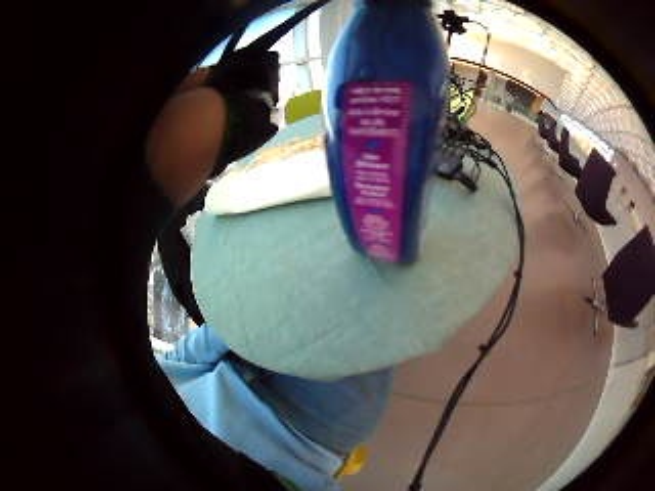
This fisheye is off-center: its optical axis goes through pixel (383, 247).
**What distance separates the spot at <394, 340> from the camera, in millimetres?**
Around 148 millimetres

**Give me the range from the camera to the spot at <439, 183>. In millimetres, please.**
Around 262 millimetres

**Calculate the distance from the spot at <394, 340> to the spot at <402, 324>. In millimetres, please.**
Around 19 millimetres

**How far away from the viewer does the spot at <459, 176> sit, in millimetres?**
Around 231 millimetres

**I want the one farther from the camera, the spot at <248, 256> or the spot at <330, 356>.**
The spot at <248, 256>

